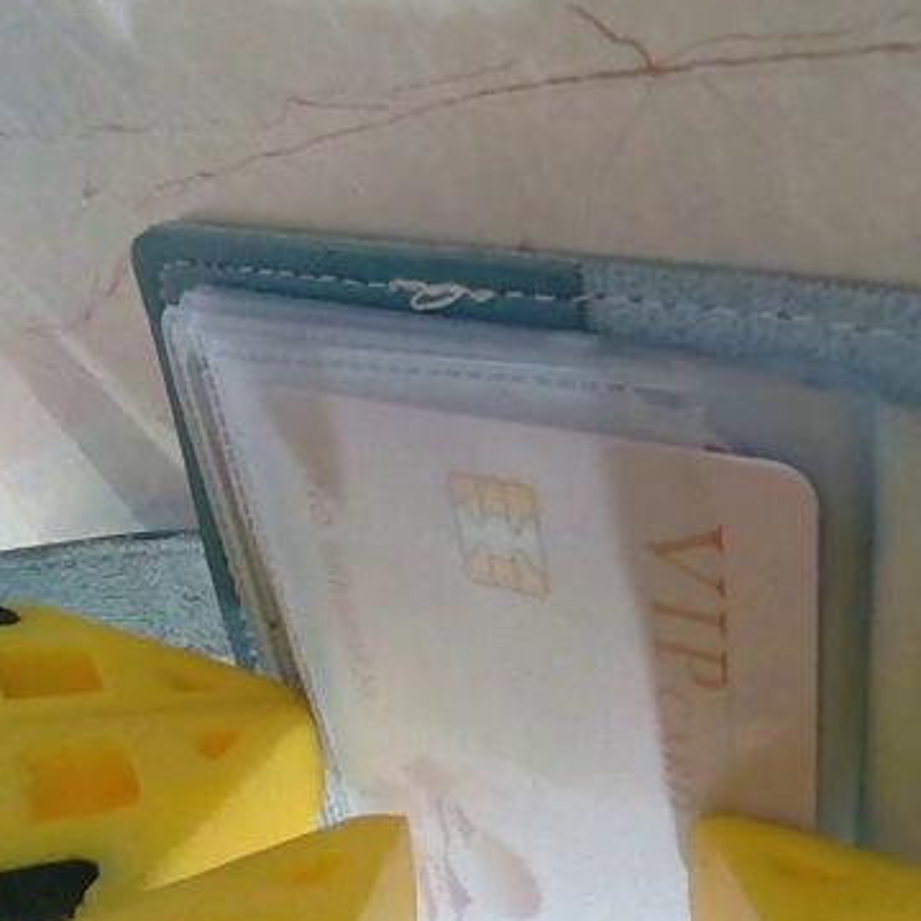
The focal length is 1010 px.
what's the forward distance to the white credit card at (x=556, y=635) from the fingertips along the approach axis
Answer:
0.2in
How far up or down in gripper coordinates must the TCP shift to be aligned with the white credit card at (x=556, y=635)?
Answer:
Up: 0.9in
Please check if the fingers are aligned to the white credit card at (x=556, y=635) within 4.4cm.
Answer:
Yep
